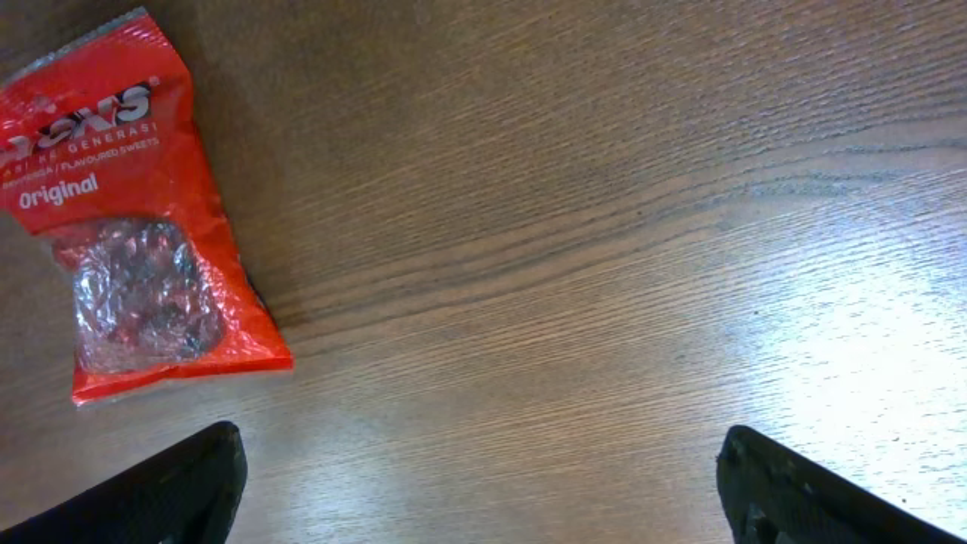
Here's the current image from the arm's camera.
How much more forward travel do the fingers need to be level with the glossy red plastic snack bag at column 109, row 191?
Approx. 134 millimetres.
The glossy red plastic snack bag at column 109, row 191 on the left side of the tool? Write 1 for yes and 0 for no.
1
